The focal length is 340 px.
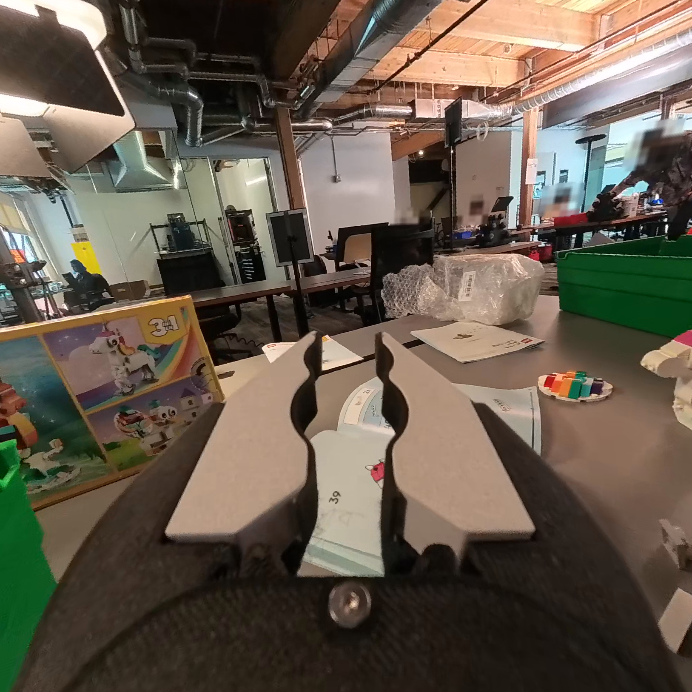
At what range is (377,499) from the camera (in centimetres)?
21.0

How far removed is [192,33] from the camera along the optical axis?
12.934 feet

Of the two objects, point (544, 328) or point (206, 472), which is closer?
point (206, 472)

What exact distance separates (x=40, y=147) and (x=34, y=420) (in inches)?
227.63

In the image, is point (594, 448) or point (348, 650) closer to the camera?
point (348, 650)

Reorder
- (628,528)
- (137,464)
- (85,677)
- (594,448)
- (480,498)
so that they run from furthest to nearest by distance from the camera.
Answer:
(137,464)
(594,448)
(628,528)
(480,498)
(85,677)

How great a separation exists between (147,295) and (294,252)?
3.678 metres

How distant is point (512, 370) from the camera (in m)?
0.409

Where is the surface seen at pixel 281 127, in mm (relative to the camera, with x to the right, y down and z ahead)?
(-823, -2820, 4733)

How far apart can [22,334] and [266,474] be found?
0.929 ft

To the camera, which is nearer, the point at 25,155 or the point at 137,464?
the point at 137,464

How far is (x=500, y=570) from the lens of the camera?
0.179ft

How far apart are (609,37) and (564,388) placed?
6934 millimetres

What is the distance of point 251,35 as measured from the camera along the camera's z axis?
168.10 inches

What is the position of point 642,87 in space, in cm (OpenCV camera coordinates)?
(424.1, -364.4, 507.1)

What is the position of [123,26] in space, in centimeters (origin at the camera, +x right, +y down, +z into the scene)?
(-185.1, -265.3, 312.9)

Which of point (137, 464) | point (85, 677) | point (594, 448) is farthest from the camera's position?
point (137, 464)

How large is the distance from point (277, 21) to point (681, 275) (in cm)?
495.5

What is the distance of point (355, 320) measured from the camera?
4.060 m

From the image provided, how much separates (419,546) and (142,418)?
29.8cm

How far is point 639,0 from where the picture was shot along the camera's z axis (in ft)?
15.485

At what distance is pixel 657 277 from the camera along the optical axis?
431mm

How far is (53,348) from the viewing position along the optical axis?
0.262 metres
